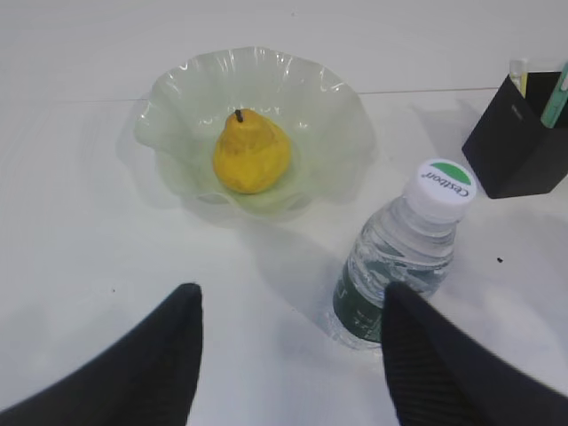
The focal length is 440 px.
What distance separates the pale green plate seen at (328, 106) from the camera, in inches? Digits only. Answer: 17.9
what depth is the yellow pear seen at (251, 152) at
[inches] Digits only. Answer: 14.7
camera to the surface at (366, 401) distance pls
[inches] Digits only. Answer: 12.6
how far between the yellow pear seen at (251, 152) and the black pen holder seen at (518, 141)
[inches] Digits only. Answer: 9.6
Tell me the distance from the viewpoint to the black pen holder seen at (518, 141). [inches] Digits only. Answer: 15.8
